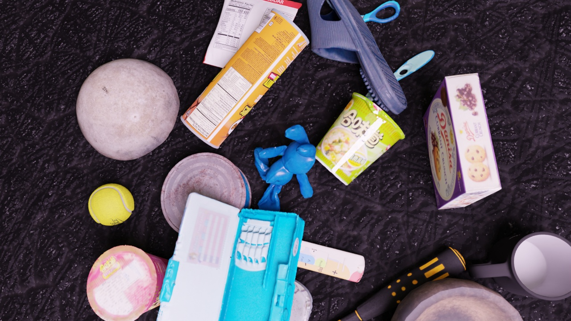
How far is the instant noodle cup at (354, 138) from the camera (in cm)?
59.3
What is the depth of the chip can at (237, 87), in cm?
62.8
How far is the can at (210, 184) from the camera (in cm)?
62.7
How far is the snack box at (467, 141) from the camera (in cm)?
53.7
